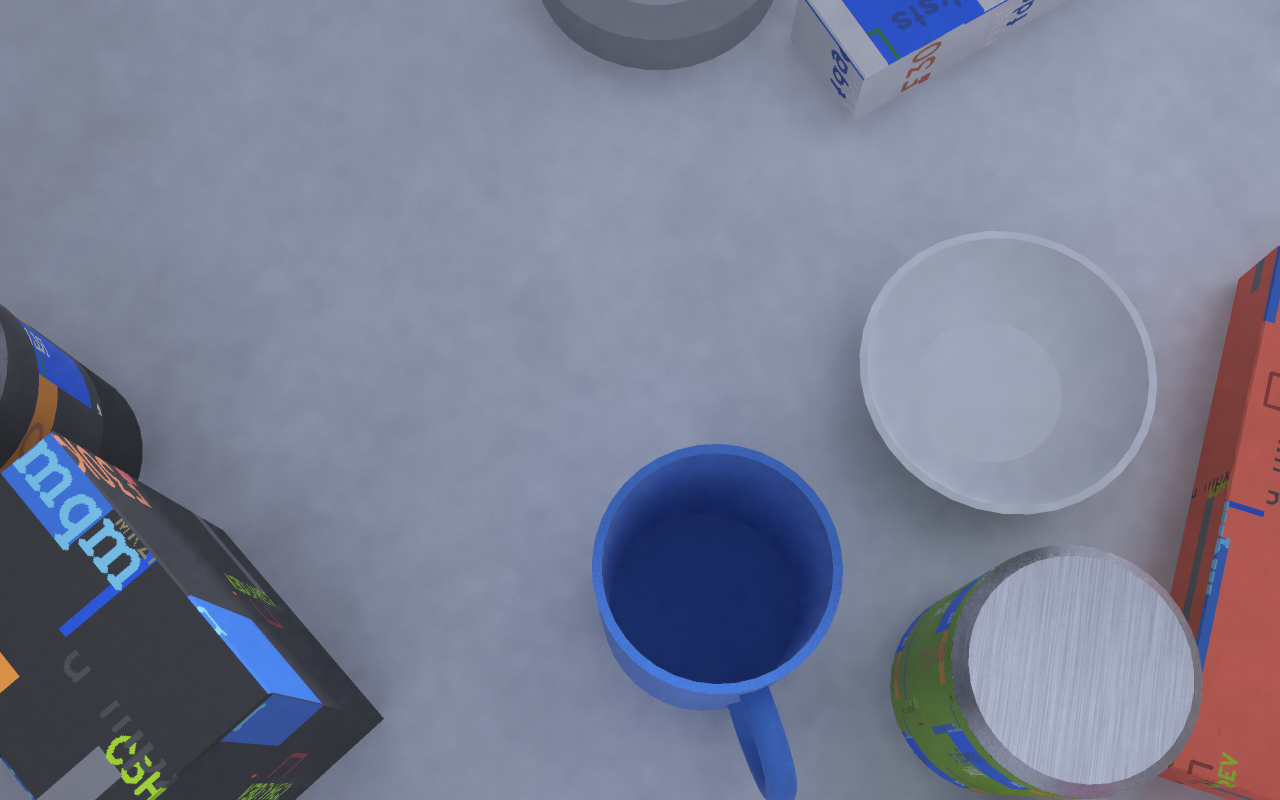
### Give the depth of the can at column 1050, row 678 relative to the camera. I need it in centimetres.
38.9

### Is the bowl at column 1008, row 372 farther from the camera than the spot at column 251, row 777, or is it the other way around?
bowl at column 1008, row 372

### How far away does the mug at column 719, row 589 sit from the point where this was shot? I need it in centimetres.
50.2

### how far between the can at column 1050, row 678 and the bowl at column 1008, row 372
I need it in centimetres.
16.7

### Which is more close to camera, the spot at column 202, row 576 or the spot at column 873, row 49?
spot at column 202, row 576

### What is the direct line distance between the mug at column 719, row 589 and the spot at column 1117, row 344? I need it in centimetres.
17.9

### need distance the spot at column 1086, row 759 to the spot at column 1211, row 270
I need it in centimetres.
24.6

